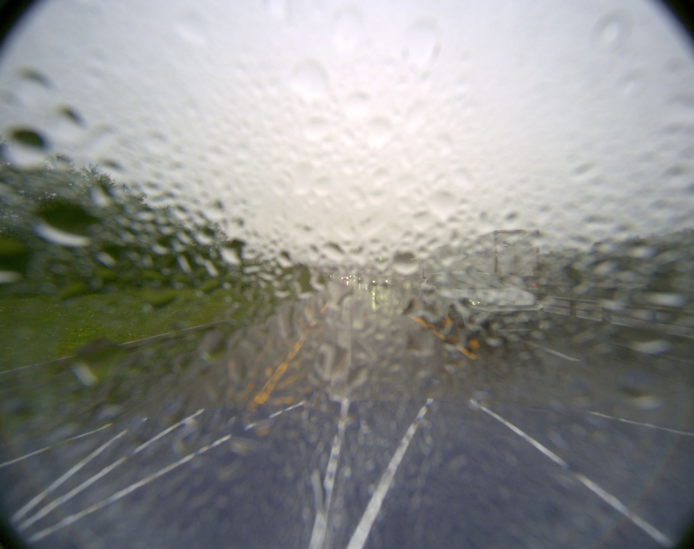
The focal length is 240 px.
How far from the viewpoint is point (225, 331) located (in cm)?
700

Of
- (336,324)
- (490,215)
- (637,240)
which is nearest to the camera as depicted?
(336,324)

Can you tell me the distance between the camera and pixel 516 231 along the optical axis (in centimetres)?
1284

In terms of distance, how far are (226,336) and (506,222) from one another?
14.2 meters

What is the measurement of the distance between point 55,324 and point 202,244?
24.8 meters

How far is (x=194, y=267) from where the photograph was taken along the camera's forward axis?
29.2 m

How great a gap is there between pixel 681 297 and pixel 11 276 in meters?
37.5

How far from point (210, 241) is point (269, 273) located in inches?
1402

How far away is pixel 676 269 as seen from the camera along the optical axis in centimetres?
2868

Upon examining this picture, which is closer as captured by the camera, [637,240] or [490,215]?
[490,215]

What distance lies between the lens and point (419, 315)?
30.1ft

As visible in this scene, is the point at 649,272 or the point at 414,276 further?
the point at 414,276

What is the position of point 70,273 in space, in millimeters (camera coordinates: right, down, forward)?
(-22188, -289, 19419)

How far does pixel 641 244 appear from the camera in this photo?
30.8 meters

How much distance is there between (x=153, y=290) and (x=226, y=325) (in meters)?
23.8

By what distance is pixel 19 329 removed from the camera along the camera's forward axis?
7915 mm

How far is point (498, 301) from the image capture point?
614cm

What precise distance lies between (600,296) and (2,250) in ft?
128

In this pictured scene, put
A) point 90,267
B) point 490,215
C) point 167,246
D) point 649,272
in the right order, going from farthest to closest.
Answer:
point 649,272 > point 167,246 > point 90,267 > point 490,215

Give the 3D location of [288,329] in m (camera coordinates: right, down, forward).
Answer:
(-1.91, 1.66, 7.80)

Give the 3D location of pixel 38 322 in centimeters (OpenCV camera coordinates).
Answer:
(-1115, 163, 876)

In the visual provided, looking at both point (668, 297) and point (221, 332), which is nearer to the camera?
point (221, 332)

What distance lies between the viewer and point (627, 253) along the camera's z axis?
33851 mm
